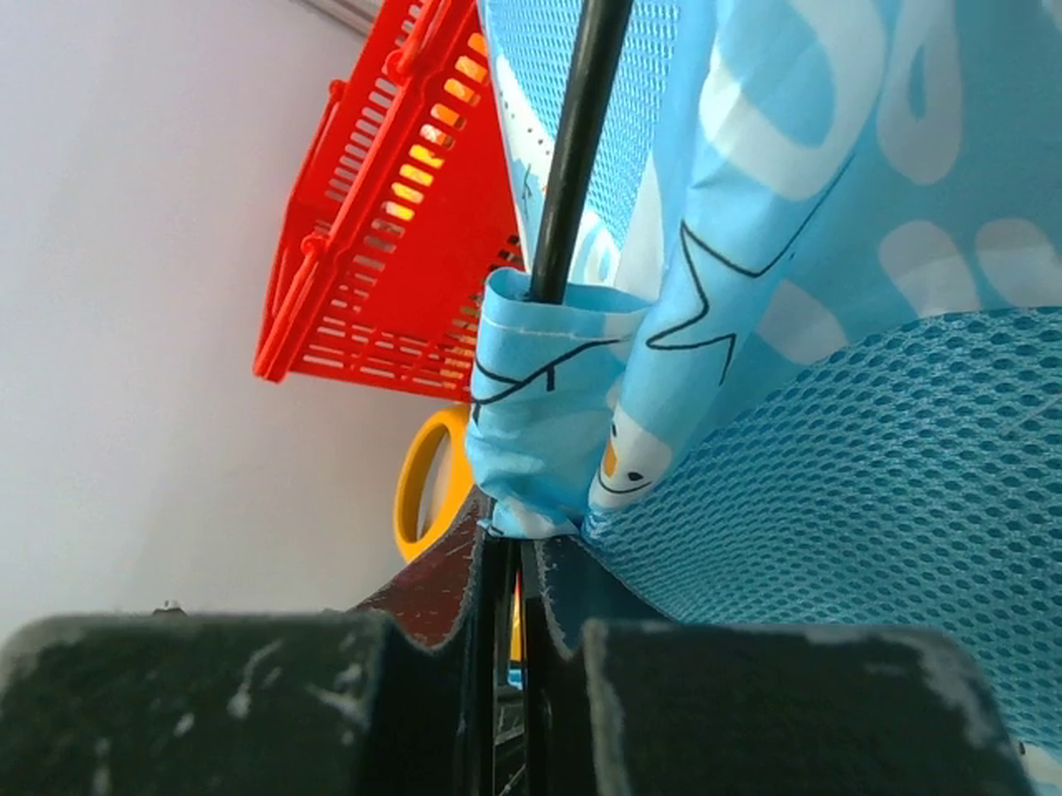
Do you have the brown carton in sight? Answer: nope
